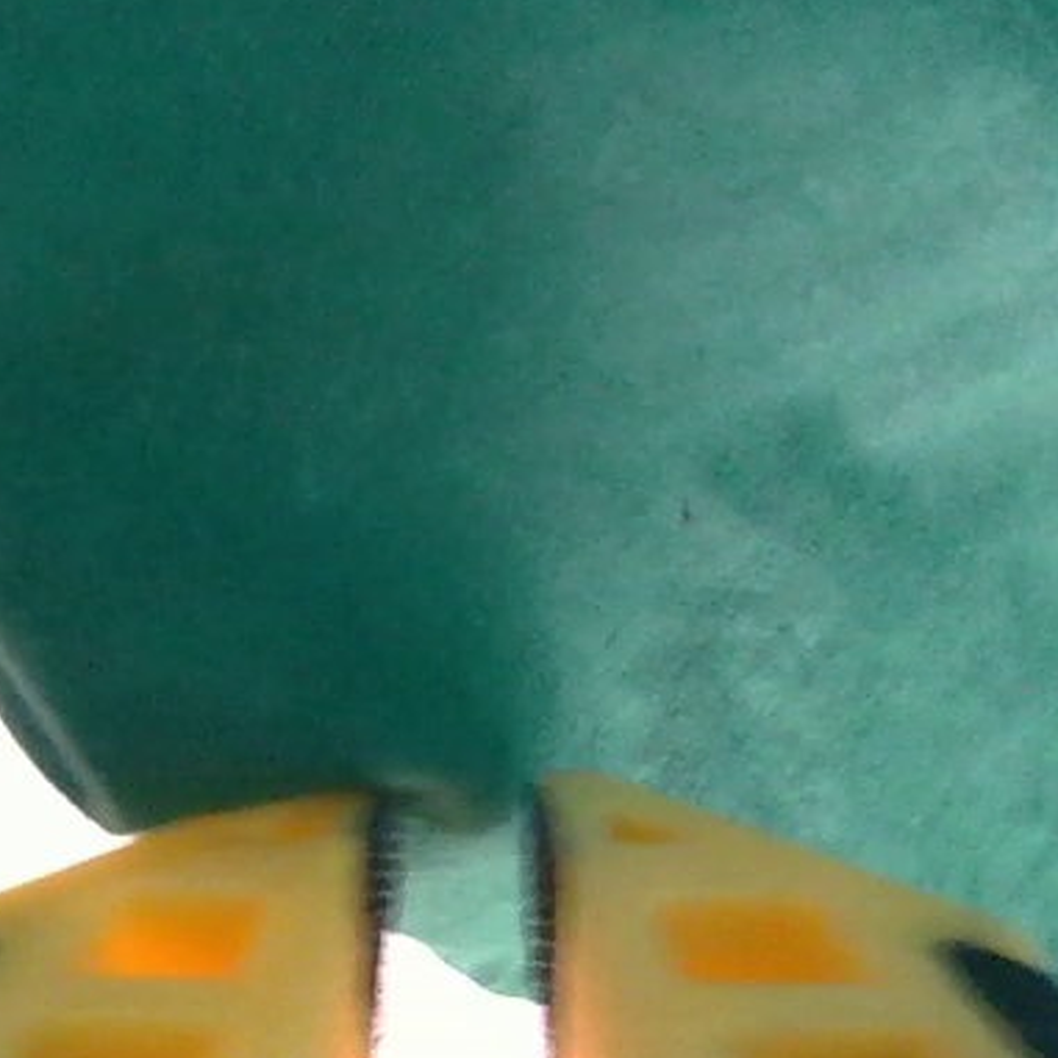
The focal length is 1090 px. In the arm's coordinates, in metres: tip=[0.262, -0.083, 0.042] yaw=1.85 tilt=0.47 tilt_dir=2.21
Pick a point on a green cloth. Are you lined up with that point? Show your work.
Green cloth: pixel (473, 862)
Where the gripper would land: (375, 705)
Offset right in the picture ≈ 0.010 m
Offset up in the picture ≈ -0.022 m
Picture right, in the arm's axes = (cos(yaw), sin(yaw)) = (cos(1.85), sin(1.85)) = (-0.276, 0.961)
Picture up, in the arm's axes = (-sin(yaw), cos(yaw)) = (-0.961, -0.276)
Move = offset right × picture right + offset up × picture up = 0.010 × (-0.276, 0.961) + (-0.022) × (-0.961, -0.276) = (0.018, 0.016) m
Target = tip + move = (0.262, -0.083) + (0.018, 0.016) = (0.280, -0.067) m
Length of the move = √(0.018² + 0.016²) = 0.024 m
Lined up (within 0.02 m)? 0.024 ≥ 0.02, so no
